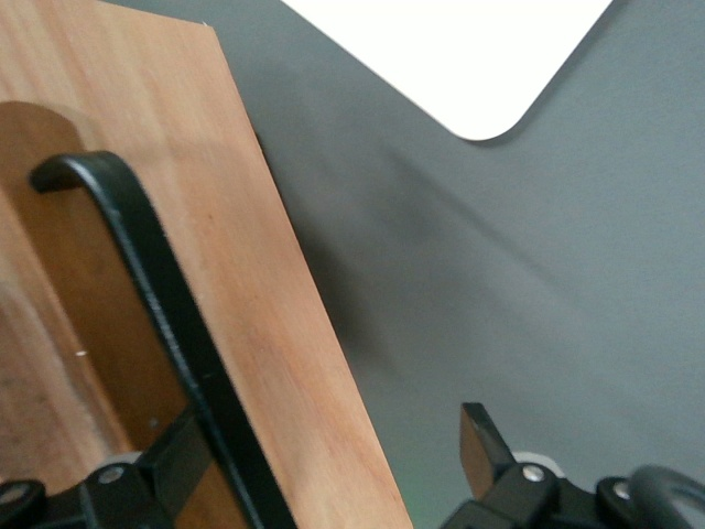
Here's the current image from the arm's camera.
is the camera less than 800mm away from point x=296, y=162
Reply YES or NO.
YES
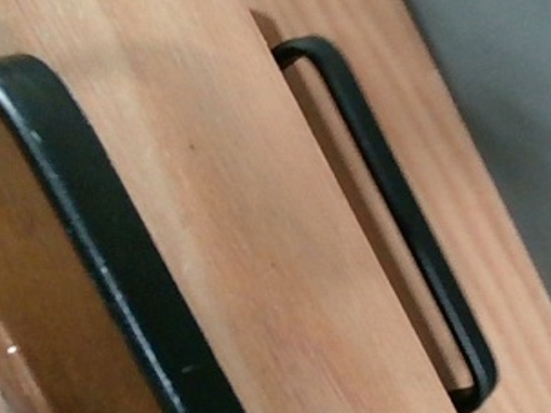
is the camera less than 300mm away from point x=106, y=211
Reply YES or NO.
YES
